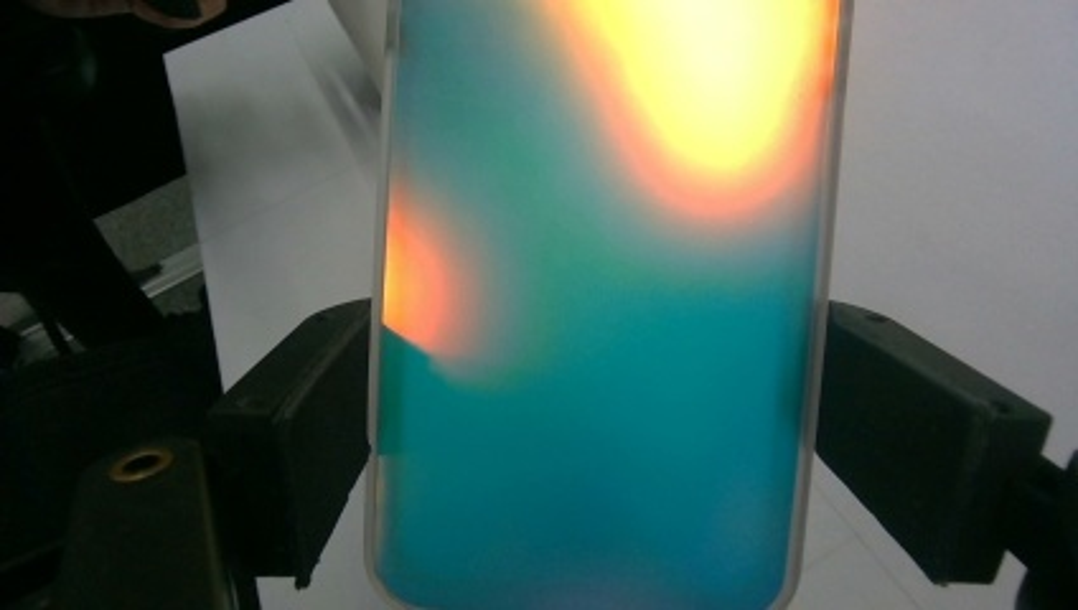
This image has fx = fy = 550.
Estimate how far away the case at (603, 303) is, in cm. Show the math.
Physical span ≈ 6.4 cm
Edges: (377, 292), (821, 314)
Span in the image = √((821 − 377)² + (314 − 292)²) = 445 px
Distance = focal length × physical span ÷ span in the image = 550 × 6.4 ÷ 445 = 7.9 cm
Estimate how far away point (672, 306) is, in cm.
7.8
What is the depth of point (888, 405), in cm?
7.3
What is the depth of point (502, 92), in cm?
7.5
